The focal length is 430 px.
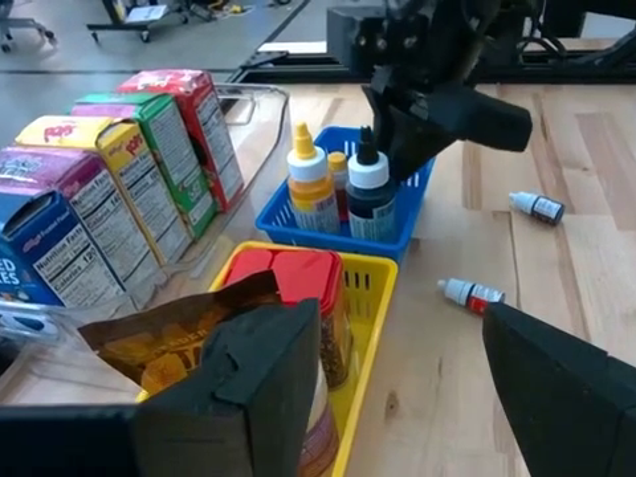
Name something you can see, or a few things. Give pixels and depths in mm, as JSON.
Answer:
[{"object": "red block", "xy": [289, 270], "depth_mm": 241}, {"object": "orange pouch", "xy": [175, 330], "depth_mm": 193}]

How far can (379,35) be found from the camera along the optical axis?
0.26m

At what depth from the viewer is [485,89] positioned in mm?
558

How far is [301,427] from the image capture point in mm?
89

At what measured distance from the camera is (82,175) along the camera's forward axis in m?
0.28

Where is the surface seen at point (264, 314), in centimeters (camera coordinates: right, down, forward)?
(-2.2, 3.3, 18.8)

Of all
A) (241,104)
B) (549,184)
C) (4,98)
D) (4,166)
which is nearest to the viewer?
(4,166)

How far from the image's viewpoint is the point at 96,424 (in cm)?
3.7

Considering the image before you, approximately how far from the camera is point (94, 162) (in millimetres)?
287

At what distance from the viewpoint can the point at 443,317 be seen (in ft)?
0.99

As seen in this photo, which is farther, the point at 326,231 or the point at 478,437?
the point at 326,231

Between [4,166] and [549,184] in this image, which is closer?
[4,166]

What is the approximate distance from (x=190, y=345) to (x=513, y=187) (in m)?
0.33

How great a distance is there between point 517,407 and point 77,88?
3.64 m

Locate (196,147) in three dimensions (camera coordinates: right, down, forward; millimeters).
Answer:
(-101, -77, 377)

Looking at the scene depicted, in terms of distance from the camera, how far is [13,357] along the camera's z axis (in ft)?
1.08

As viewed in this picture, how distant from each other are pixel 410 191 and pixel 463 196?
51mm
